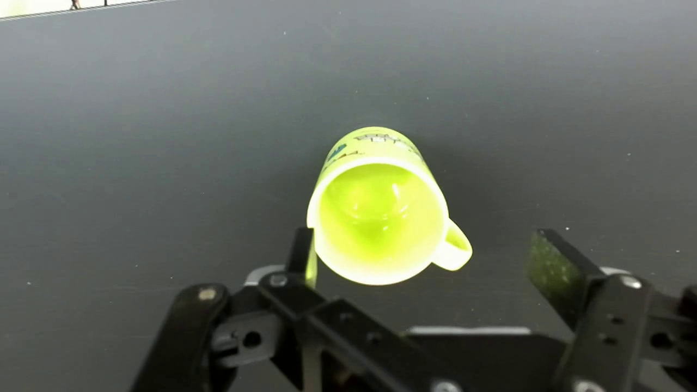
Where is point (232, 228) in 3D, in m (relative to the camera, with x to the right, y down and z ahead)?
(-0.105, 0.027, 0.354)

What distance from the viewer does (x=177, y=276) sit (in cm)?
37.4

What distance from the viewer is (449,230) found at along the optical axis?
0.940 ft

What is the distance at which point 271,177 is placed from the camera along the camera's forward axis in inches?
13.19

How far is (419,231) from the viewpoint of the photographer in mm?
275

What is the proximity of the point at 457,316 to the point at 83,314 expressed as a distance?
0.365 m

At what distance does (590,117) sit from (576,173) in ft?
0.148

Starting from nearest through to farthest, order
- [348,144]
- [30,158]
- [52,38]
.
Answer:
[348,144] → [52,38] → [30,158]

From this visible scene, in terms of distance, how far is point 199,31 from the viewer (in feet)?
0.967

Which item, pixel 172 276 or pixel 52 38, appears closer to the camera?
pixel 52 38

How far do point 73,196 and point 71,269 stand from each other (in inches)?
3.03

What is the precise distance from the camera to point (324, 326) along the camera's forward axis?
89 mm

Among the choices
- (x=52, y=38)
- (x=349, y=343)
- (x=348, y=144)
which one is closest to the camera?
(x=349, y=343)

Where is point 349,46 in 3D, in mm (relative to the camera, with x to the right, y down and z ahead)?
(-1, -112, 296)

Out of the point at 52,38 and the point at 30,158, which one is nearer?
the point at 52,38

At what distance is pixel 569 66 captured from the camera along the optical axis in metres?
0.297

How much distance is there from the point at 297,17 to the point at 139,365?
37.6cm

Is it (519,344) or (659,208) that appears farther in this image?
(659,208)

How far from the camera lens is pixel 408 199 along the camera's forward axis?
317mm

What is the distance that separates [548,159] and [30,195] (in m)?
0.439

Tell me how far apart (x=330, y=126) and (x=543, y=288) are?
0.210 m

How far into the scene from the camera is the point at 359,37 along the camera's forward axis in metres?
0.293

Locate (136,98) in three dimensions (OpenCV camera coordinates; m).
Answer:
(-0.168, -0.078, 0.314)
